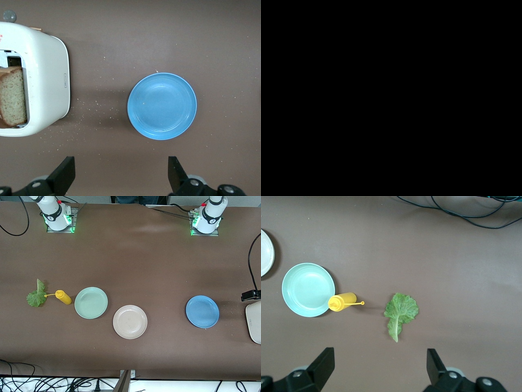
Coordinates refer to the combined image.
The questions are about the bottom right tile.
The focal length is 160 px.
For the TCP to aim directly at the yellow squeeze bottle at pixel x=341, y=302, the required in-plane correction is 5.2 in left and 0.2 in up.
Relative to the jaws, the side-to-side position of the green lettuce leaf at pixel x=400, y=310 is 1.7 in right.
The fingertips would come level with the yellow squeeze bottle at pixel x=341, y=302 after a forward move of 11.5 in.
